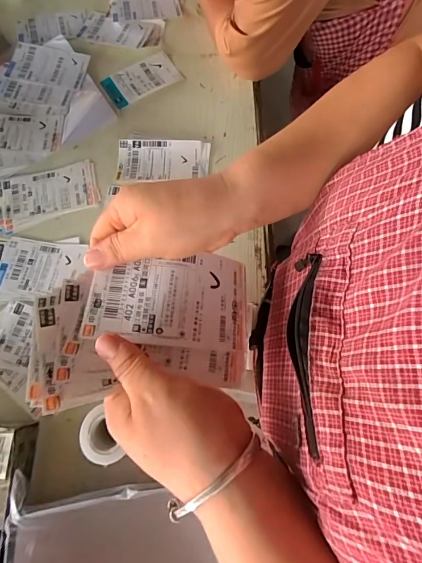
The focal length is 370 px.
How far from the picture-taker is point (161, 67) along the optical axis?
24.13 inches

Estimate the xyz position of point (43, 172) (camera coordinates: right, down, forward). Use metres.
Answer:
(-0.263, -0.176, 0.568)

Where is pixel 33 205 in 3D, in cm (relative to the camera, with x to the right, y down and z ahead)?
(-26.6, -12.0, 55.2)

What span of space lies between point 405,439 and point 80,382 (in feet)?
0.646

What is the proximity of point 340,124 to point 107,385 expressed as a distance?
26.5 cm

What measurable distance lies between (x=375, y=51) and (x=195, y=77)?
1.233ft

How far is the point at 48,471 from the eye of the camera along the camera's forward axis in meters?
0.485

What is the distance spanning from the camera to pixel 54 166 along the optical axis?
1.864ft

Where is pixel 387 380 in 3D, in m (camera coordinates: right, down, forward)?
(0.087, 0.045, 0.192)

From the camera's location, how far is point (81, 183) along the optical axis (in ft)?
1.845

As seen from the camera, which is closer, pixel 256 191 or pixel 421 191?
pixel 421 191

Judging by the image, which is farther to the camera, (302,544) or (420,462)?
(302,544)

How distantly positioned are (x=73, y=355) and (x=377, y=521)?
20.3cm

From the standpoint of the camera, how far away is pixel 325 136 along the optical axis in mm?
282

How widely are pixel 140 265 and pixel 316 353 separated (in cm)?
14.7

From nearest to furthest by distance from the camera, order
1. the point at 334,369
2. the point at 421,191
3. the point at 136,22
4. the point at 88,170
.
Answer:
the point at 421,191, the point at 334,369, the point at 88,170, the point at 136,22

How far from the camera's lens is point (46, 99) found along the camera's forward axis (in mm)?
591

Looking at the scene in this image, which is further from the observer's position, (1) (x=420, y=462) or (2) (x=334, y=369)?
(2) (x=334, y=369)

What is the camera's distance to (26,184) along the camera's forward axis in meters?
0.561

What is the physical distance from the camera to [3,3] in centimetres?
66.4

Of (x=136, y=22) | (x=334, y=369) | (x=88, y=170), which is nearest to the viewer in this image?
(x=334, y=369)

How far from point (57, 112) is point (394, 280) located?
0.592m

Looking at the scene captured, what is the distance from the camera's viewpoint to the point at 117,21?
639mm
